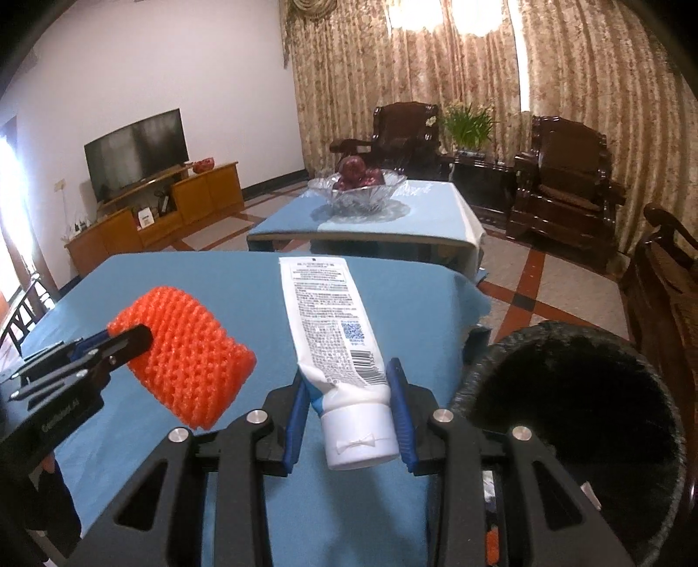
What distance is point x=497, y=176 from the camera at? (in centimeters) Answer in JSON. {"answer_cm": 164.0}
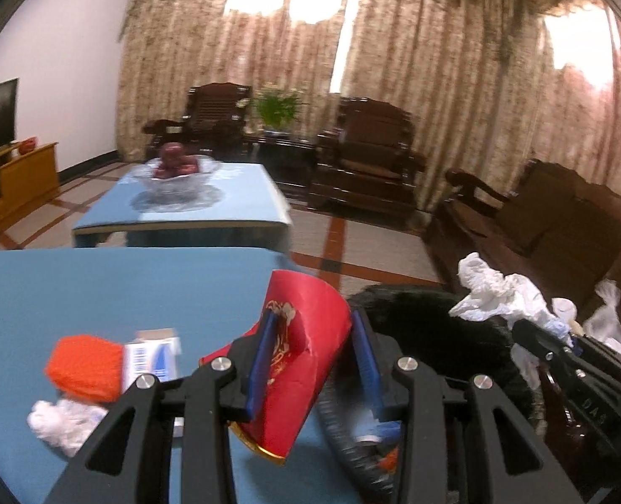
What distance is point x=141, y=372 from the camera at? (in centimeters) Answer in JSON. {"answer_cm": 19.2}
